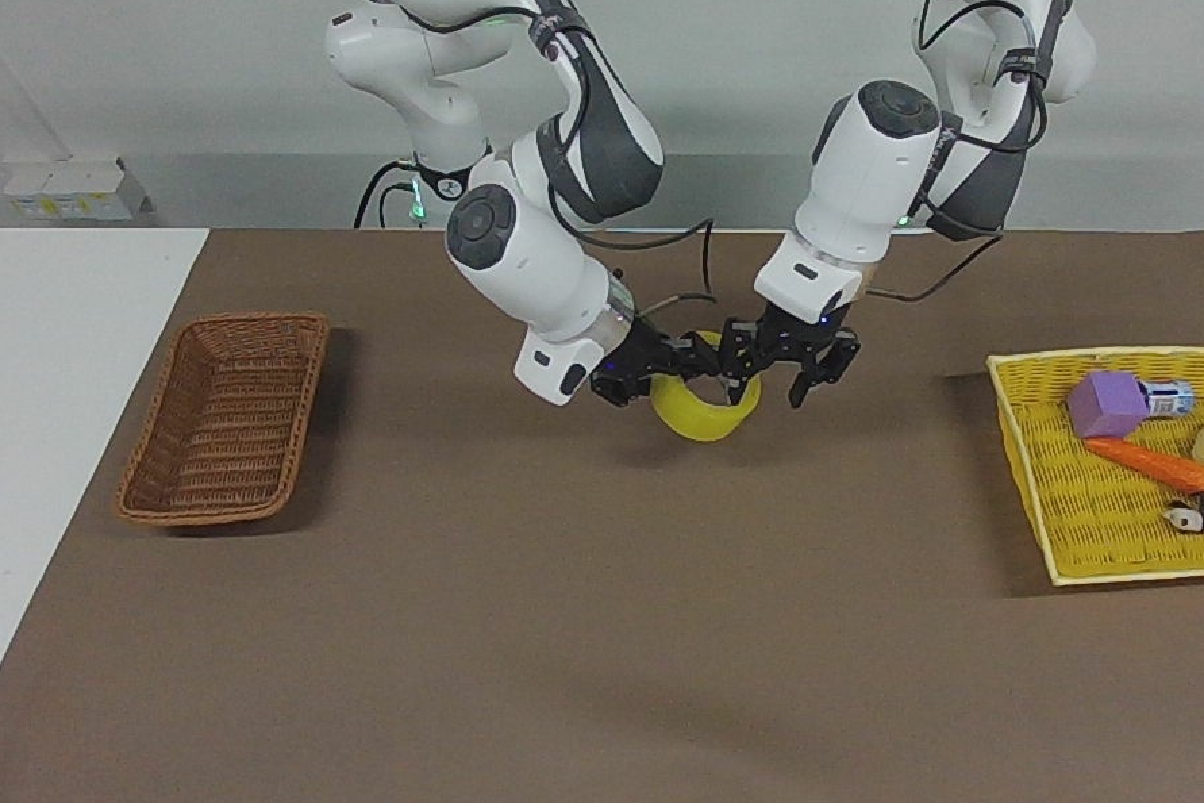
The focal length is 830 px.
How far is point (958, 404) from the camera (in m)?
1.068
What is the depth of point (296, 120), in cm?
182.6
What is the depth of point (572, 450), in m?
1.018
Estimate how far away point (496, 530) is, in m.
0.952
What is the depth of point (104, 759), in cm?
80.5
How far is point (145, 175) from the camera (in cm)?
192.5
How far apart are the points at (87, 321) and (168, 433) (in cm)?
29.7
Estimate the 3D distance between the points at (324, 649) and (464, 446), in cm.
27.2
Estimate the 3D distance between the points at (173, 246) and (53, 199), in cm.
99.4
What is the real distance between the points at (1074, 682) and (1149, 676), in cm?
7.9
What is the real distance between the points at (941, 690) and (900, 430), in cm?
31.7
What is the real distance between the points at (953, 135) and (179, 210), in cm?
196.2
